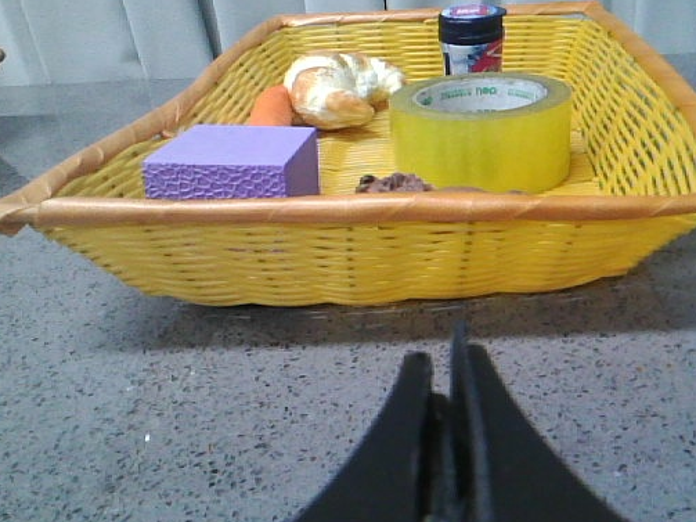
hand lined up w/ the tape to within 0.5 inches?
no
Is the gripper more to the left than the yellow basket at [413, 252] is?
no
aim check on the dark jar, tolerance 0.64 inches
no
does the purple sponge fall within 18 inches of gripper tips
yes
